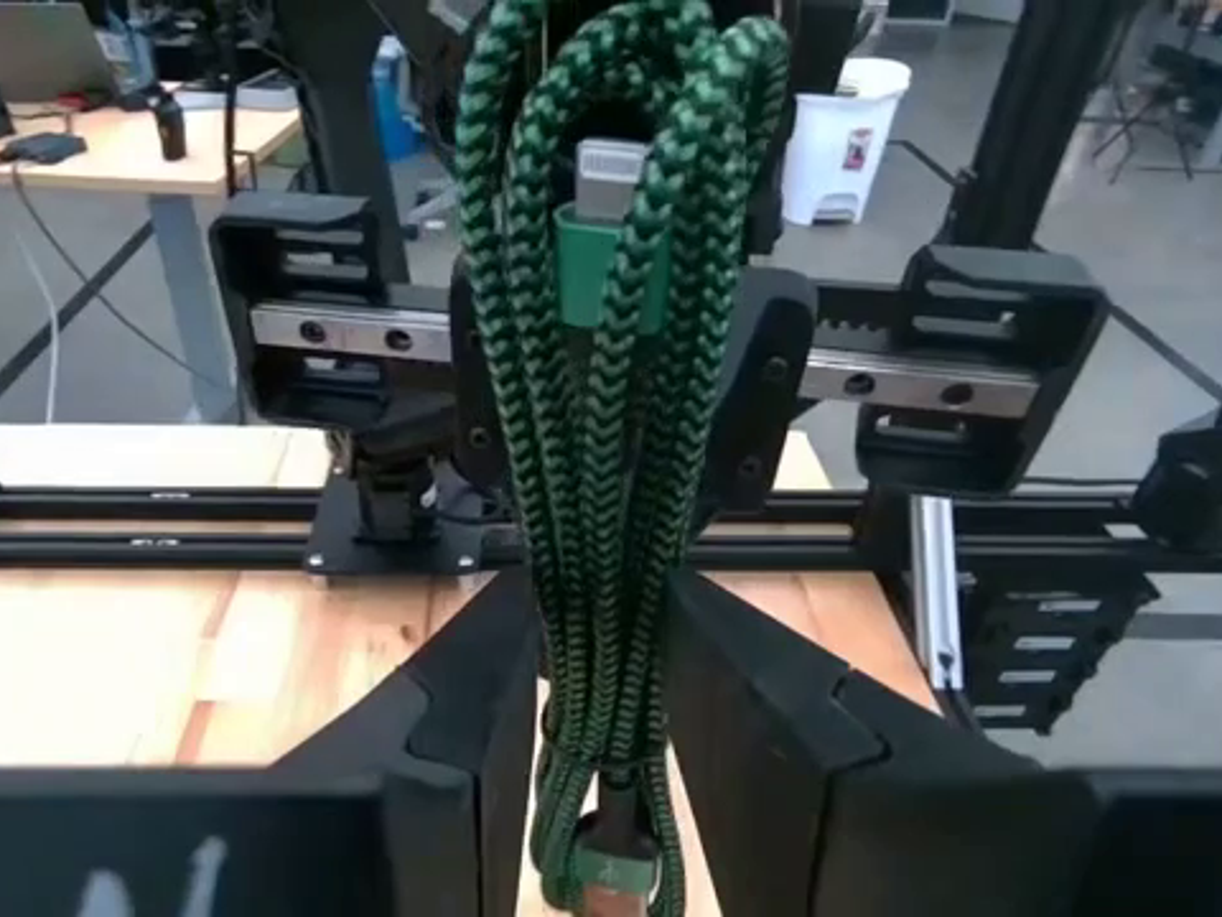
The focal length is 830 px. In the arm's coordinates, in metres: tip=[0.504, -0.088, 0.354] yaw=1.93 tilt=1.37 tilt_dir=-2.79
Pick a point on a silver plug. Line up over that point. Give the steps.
Silver plug: at (612, 179)
Spot straight below the gripper: (604, 610)
Error right in the image ≈ -0.003 m
Error up in the image ≈ 0.007 m
Image right, in the arm's axes = (cos(yaw), sin(yaw)) = (cos(1.93), sin(1.93)) = (-0.352, 0.936)
Image up, in the arm's axes = (-sin(yaw), cos(yaw)) = (-0.936, -0.352)
Move = error right × image right + error up × image up = -0.003 × (-0.352, 0.936) + 0.007 × (-0.936, -0.352) = (-0.005, -0.005) m
Goal = tip + move = (0.504, -0.088) + (-0.005, -0.005) = (0.499, -0.093) m
Length of the move = √((-0.005)² + (-0.005)²) = 0.007 m
Already lined up (within 0.02 m)? 0.007 < 0.02, so yes
